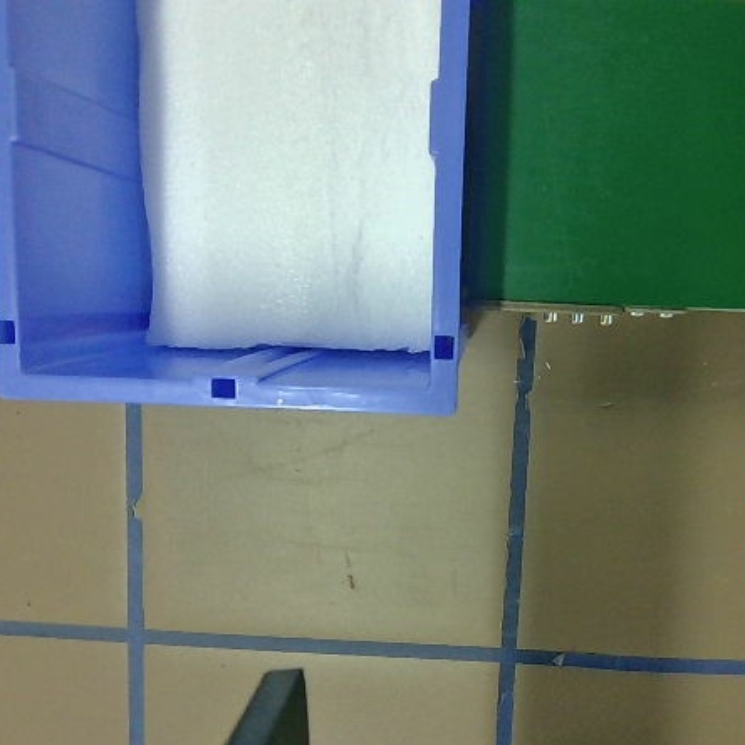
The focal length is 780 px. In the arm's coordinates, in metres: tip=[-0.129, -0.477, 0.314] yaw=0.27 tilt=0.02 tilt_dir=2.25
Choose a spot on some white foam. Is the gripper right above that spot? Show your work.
White foam: pixel (289, 168)
Spot straight below the gripper: (505, 447)
Error right in the image ≈ -0.115 m
Error up in the image ≈ 0.163 m
Image right, in the arm's axes = (cos(yaw), sin(yaw)) = (cos(0.27), sin(0.27)) = (0.964, 0.267)
Image up, in the arm's axes = (-sin(yaw), cos(yaw)) = (-0.267, 0.964)
Move = error right * image right + error up * image up = -0.115 * (0.964, 0.267) + 0.163 * (-0.267, 0.964) = (-0.154, 0.126) m
Target = tip + move = (-0.129, -0.477) + (-0.154, 0.126) = (-0.283, -0.351) m
Distance to move = sqrt((-0.154)^2 + 0.126^2) = 0.199 m
Lined up (within 0.02 m)? 0.199 >= 0.02, so no
